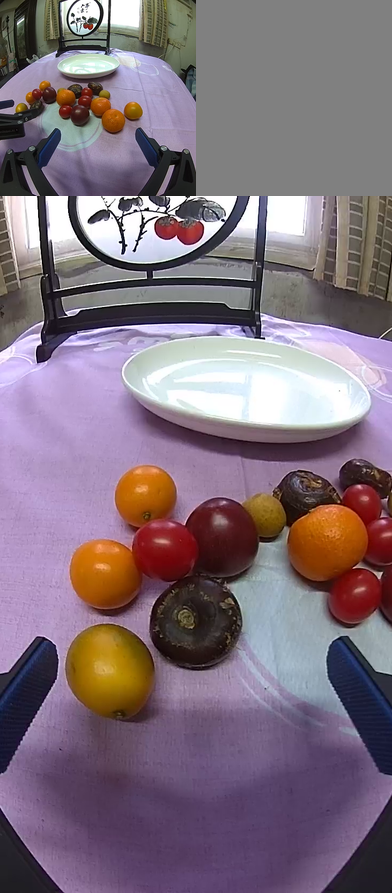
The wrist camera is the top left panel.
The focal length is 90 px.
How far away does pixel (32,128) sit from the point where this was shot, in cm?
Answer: 16.5 cm from the camera.
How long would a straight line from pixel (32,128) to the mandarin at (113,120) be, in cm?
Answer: Looks like 17.8 cm.
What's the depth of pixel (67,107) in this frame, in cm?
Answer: 18.7 cm from the camera.
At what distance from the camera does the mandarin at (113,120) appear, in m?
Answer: It's 0.154 m away.
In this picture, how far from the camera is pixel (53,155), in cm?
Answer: Somewhere near 12.7 cm.
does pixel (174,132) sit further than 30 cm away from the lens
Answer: No.
